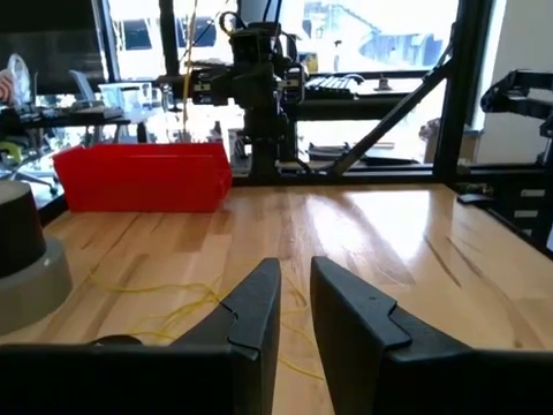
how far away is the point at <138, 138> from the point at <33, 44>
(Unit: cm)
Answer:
175.1
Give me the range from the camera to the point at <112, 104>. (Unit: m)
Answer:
2.207
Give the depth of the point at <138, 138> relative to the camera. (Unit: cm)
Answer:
232.4
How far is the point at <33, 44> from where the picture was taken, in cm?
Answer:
309.5
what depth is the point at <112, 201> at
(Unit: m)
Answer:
0.653
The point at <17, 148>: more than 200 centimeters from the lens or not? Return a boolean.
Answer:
True
